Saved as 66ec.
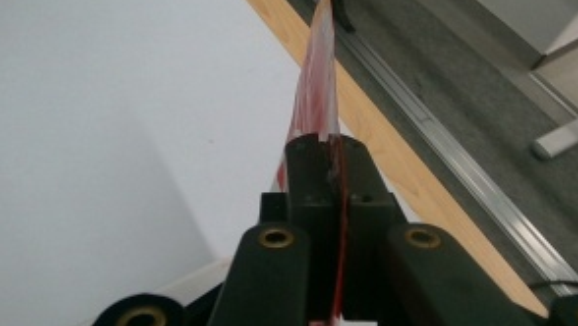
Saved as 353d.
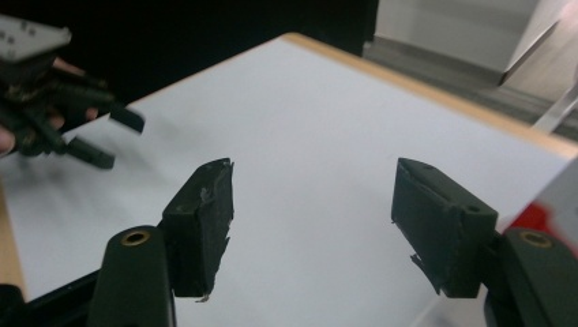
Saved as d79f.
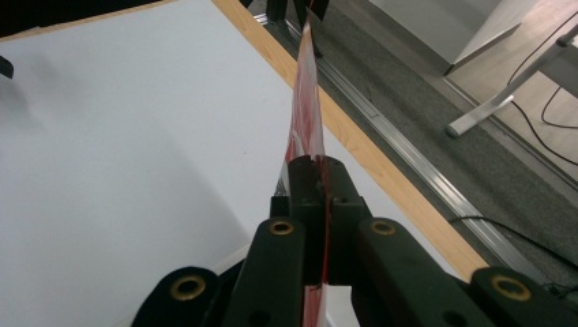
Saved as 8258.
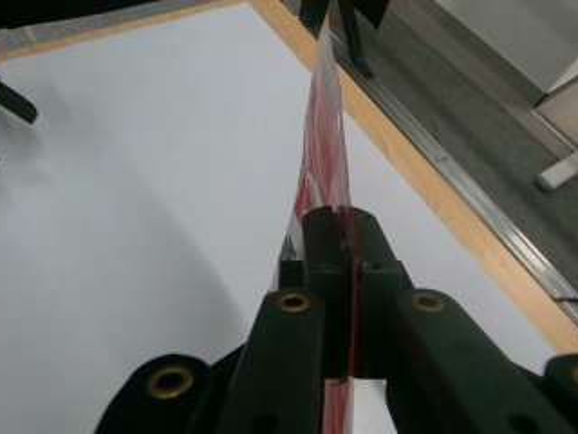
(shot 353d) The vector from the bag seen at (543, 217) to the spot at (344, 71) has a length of 35.4 cm.
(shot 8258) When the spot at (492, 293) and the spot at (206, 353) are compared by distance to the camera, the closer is the spot at (206, 353).
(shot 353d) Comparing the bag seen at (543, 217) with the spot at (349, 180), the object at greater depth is the spot at (349, 180).
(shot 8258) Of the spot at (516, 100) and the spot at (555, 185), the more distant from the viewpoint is the spot at (516, 100).
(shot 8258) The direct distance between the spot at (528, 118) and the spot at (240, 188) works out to 151.1 cm.
